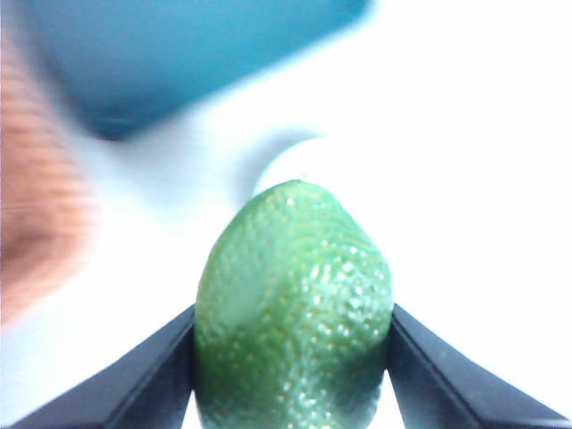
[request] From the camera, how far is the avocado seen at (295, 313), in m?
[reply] 0.085 metres
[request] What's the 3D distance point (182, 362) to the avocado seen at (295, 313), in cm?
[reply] 3.5 centimetres
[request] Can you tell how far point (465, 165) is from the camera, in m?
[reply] 0.387 metres
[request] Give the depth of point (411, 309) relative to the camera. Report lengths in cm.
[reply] 35.4 centimetres
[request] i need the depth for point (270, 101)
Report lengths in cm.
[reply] 32.5 centimetres
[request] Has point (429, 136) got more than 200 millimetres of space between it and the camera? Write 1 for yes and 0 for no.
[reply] 1
